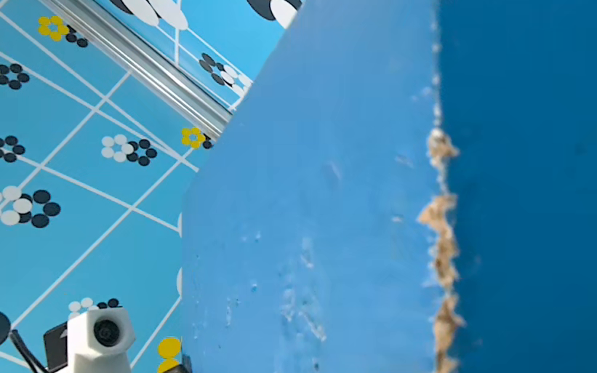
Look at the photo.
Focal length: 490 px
Tell me by how much the spot at column 32, row 222 is farther from the camera than the spot at column 390, row 130.
Options: 686 mm | 1432 mm | 2990 mm
-> 686 mm
Say which is nearer to the lens: the spot at column 426, row 142 or the spot at column 145, row 64.
Options: the spot at column 145, row 64 | the spot at column 426, row 142
-> the spot at column 426, row 142
Estimate the camera's range to the spot at column 255, row 358.
Options: 81 mm | 176 mm
-> 176 mm
What's the distance between the spot at column 426, row 142 and the spot at column 144, row 47?
Options: 786 mm | 406 mm
-> 786 mm
From where this photo was taken, how far away is the spot at column 426, row 314?
Options: 65 mm | 21 mm | 37 mm
-> 65 mm
How far is the spot at column 144, row 47 from where the picture was taken?
Options: 805 mm | 1378 mm
-> 805 mm
